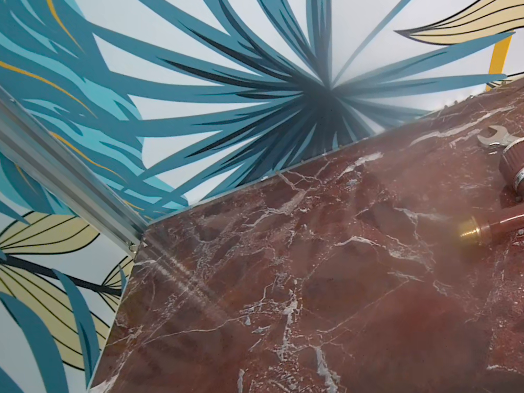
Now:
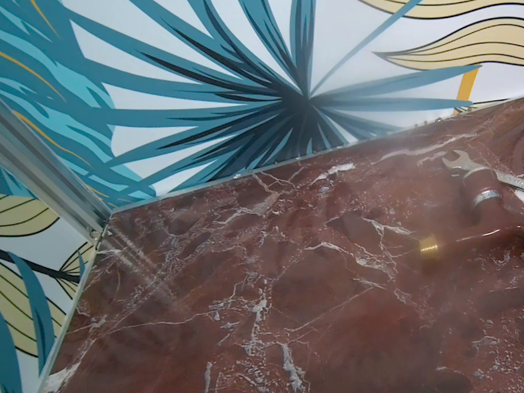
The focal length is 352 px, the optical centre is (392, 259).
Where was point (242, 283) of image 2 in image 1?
[271, 285]
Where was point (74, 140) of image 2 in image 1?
[108, 156]
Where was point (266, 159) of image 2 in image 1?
[292, 157]
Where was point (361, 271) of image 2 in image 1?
[395, 264]
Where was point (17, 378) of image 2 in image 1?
[65, 392]
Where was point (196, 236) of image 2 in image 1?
[225, 240]
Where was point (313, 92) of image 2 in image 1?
[335, 82]
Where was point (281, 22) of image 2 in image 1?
[297, 10]
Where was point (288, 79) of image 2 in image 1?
[308, 71]
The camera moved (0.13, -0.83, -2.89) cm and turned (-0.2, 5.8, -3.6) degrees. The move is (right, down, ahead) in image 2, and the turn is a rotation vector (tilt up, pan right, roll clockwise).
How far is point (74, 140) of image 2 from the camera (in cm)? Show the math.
Match in image 1: (108, 156)
Lens distortion: small, but non-square pixels can throw off triangulation
Depth ≈ 40.8 cm
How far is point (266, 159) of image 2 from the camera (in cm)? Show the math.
Match in image 1: (292, 157)
Lens distortion: small, but non-square pixels can throw off triangulation
Depth ≈ 47.5 cm
